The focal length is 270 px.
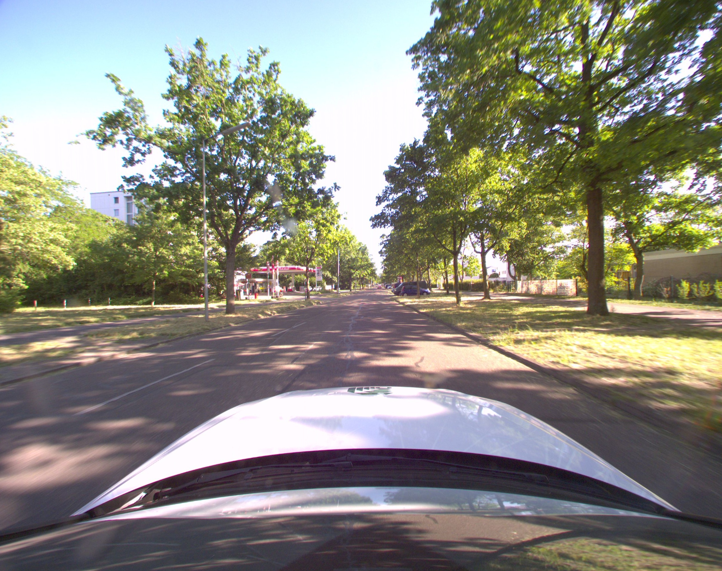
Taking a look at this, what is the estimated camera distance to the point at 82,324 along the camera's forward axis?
1314cm

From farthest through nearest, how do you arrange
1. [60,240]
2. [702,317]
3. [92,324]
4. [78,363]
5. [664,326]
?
[60,240]
[92,324]
[702,317]
[664,326]
[78,363]

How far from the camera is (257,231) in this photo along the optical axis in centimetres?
1772

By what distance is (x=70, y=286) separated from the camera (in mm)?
34461

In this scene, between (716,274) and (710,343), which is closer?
(710,343)

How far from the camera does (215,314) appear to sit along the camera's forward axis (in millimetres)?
16023

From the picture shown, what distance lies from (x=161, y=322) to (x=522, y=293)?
3072 centimetres

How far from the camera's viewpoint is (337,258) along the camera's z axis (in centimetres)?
4679

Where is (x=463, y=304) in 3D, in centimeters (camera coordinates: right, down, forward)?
(673, 141, 1857)

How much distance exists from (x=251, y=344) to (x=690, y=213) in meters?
24.9

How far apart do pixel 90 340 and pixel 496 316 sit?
593 inches

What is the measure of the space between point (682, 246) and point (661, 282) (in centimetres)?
404

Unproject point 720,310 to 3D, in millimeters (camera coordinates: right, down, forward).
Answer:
(14513, 1070, 11075)

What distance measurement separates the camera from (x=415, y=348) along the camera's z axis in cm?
656

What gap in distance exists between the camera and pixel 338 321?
1169 cm

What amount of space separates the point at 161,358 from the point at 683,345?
1192 centimetres

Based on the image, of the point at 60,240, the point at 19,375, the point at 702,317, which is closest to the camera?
the point at 19,375

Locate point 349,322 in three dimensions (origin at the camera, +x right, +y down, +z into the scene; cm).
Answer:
(-69, 159, 1119)

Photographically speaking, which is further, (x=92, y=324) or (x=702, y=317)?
(x=92, y=324)

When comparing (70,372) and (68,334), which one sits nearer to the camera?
(70,372)

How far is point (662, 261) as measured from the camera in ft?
72.6

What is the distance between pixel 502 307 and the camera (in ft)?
51.1

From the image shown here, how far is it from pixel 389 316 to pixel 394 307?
5.69 m
